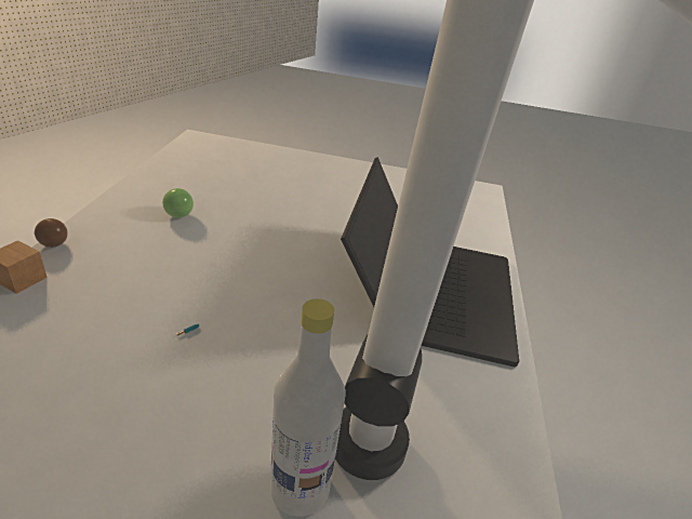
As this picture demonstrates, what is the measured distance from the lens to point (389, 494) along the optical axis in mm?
634

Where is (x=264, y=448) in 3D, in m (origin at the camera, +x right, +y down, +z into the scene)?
(-0.111, 0.256, 0.668)

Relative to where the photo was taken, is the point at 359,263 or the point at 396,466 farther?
the point at 359,263

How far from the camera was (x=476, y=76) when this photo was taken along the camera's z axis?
1.200ft

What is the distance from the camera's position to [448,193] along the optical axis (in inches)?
16.64

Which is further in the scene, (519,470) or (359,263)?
(359,263)

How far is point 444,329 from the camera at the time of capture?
88.7 cm

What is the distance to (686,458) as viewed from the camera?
1600 millimetres

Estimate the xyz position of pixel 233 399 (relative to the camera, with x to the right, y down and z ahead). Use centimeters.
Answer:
(-16.7, 20.7, 72.7)

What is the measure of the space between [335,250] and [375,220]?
0.18 m

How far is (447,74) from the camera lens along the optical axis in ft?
1.23

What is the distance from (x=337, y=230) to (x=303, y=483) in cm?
66.7

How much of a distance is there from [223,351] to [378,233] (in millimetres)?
353

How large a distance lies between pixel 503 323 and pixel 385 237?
0.27 meters

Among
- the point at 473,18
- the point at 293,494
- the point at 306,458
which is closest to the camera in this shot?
the point at 473,18

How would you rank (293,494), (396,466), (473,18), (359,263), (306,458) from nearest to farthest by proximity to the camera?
(473,18) → (306,458) → (293,494) → (396,466) → (359,263)

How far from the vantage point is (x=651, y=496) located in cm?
147.5

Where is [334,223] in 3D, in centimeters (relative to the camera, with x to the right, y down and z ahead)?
(-2.7, -8.6, 116.8)

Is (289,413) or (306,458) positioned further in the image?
(306,458)

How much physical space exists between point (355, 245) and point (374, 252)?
8.7 centimetres

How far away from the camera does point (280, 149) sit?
4.860 ft

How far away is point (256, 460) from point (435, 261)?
1.252 feet

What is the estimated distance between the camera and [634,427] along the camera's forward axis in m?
1.68
